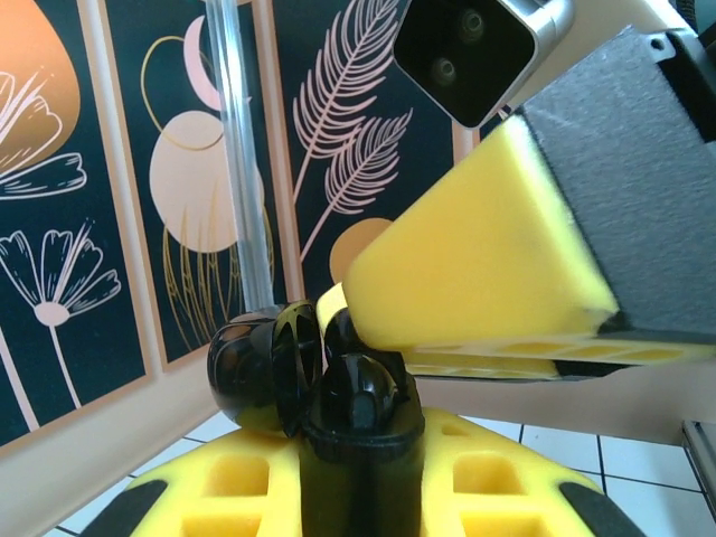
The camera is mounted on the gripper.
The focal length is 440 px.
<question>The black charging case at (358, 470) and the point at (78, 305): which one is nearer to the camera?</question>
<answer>The black charging case at (358, 470).</answer>
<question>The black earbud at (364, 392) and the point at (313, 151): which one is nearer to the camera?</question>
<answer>The black earbud at (364, 392).</answer>
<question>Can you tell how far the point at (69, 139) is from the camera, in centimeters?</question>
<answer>58.0 centimeters.</answer>
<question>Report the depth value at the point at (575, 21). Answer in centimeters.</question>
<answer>12.4 centimeters.</answer>
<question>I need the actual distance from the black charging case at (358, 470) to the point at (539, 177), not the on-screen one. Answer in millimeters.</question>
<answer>49 millimeters.</answer>
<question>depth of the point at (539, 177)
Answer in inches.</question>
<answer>2.5 inches.</answer>
